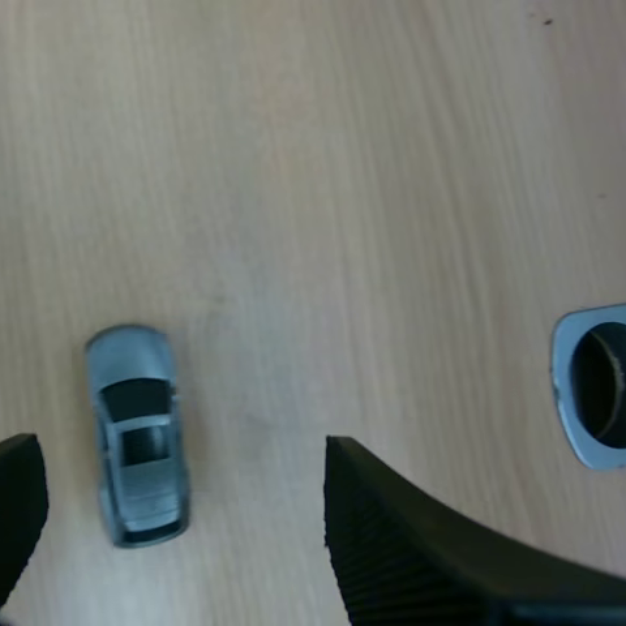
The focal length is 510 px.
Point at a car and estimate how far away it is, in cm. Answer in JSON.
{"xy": [144, 485], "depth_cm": 14.7}
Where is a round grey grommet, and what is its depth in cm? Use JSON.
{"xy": [601, 346], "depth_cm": 22.2}
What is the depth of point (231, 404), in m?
0.177
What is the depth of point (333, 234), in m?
0.194
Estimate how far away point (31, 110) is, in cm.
17.0
